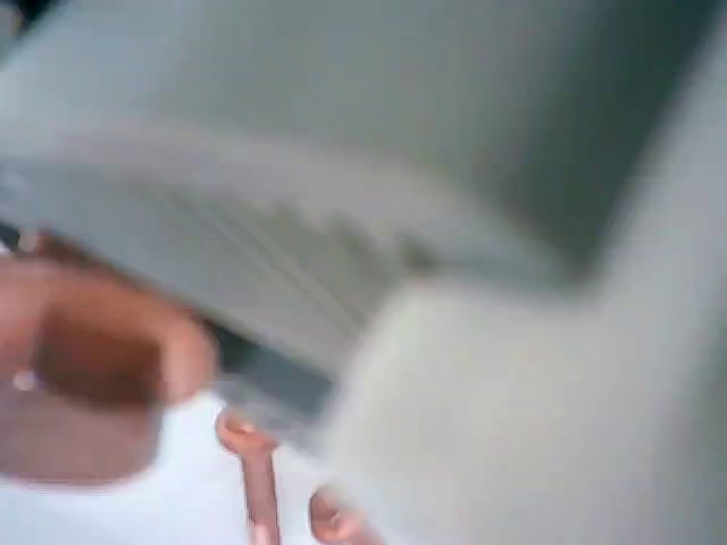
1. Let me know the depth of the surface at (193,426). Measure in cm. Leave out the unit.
27
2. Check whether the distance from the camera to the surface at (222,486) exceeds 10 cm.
yes
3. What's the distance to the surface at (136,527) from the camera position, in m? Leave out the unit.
0.24
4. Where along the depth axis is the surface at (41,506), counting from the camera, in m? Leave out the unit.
0.25
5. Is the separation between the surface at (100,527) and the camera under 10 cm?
no
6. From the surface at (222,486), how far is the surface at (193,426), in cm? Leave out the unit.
4
